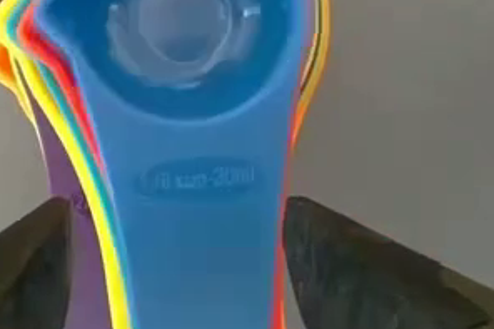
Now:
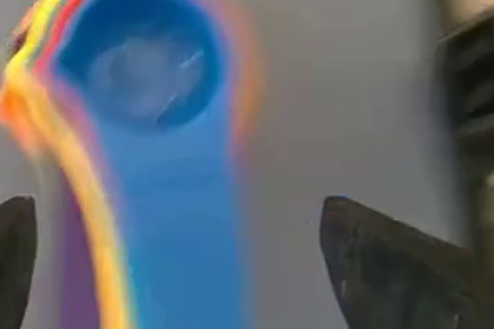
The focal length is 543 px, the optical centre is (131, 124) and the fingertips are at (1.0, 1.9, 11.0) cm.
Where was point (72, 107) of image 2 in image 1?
[65, 83]
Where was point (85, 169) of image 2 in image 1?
[83, 163]
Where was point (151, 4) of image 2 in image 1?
out of view
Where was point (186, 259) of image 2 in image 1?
[202, 282]
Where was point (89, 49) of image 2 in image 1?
out of view
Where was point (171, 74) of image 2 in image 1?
[221, 25]
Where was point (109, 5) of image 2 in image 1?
out of view
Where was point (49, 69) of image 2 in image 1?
[37, 27]
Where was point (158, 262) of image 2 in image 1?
[167, 284]
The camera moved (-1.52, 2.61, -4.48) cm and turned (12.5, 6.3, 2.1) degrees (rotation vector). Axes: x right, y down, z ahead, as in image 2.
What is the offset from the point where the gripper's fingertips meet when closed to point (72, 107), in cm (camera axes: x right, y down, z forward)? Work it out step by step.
In image 1: (65, 83)
Lens distortion: small
Corrected for the turn = (65, 83) rotated by (-12.5, -6.3, -2.1) degrees = (3, 206)
Shift in y = 206 - 107 = 99 px
Pixels from centre = 206 - 124 = 82 px
Depth = (focal length * move down - pixels from centre * move ahead) / shift = (543 * 2.61 - 82 * (-4.48)) / 99 = (1417.23 - (-367.36)) / 99 = 1784.59 / 99 = 18.0 cm
Right of the camera = (x - centre x) * depth / focal length = (72 - 131) * 18.0 / 543 = -2.0 cm
Down from the camera = (y - centre y) * depth / focal length = (107 - 124) * 18.0 / 543 = -0.6 cm
From the fingertips = (right, down, depth) - fingertips = (-2.0, -0.6, 18.0) - (1.0, 1.9, 11.0) = (-3.0, -2.5, 7.0) cm
Between the fingers? no
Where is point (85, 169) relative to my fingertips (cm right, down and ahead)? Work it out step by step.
In image 1: (83, 163)
Lens distortion: small
Corrected for the turn = (83, 163) rotated by (-12.5, -6.3, -2.1) degrees = (22, 291)
Shift in y = 291 - 169 = 122 px
Pixels from centre = 291 - 124 = 167 px
Depth = (focal length * move down - pixels from centre * move ahead) / shift = (543 * 2.61 - 167 * (-4.48)) / 122 = (1417.23 - (-748.16)) / 122 = 2165.39 / 122 = 17.7 cm
Right of the camera = (x - centre x) * depth / focal length = (85 - 131) * 17.7 / 543 = -1.5 cm
Down from the camera = (y - centre y) * depth / focal length = (169 - 124) * 17.7 / 543 = 1.5 cm
From the fingertips = (right, down, depth) - fingertips = (-1.5, 1.5, 17.7) - (1.0, 1.9, 11.0) = (-2.5, -0.4, 6.7) cm
Between the fingers? no
